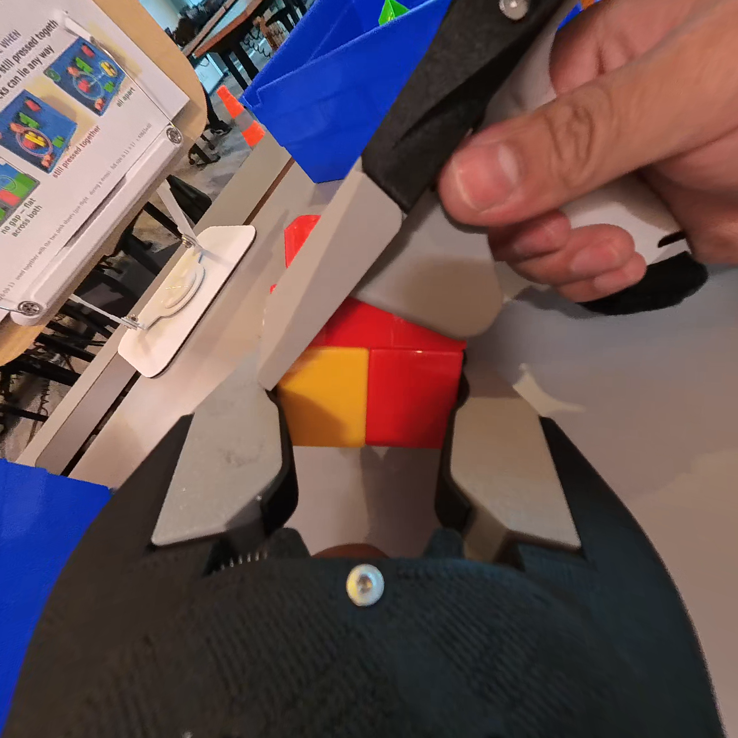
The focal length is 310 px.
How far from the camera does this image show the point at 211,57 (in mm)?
4096

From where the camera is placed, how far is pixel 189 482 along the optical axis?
7.0cm

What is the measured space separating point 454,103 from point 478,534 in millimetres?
90

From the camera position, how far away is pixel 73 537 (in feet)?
0.745

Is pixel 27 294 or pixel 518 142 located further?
pixel 27 294

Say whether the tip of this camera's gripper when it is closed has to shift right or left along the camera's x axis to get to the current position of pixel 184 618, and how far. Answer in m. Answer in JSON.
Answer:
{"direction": "left", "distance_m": 0.027}

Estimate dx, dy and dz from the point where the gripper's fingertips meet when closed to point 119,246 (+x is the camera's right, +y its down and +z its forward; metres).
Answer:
(-0.959, -0.458, 1.039)

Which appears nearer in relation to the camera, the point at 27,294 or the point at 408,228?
the point at 408,228

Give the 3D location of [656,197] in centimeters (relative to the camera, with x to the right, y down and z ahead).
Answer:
(9.3, -5.5, 10.0)

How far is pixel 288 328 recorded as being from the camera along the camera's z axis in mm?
85

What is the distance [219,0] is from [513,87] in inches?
208.71

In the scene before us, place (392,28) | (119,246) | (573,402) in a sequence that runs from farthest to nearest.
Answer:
(119,246) → (392,28) → (573,402)

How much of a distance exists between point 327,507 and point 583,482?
0.472 ft

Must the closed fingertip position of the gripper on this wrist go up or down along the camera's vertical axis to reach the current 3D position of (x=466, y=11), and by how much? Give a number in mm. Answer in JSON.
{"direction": "up", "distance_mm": 48}

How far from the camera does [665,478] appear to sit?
11.9 centimetres

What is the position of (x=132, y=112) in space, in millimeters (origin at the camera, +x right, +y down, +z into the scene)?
(-204, -222, 268)

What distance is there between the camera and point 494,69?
0.195 ft

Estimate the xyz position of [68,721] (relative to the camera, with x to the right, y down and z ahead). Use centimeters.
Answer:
(-3.7, 4.3, 3.8)

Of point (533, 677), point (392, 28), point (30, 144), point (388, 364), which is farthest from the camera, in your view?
point (30, 144)

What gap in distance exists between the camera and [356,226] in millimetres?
72

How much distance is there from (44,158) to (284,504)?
34.7 centimetres

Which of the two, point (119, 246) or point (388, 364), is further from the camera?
point (119, 246)

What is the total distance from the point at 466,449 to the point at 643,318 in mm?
132

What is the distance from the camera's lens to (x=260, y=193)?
448mm

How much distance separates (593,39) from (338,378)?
113 millimetres

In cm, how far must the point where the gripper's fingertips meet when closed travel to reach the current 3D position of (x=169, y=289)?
40.1

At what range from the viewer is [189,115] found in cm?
29.9
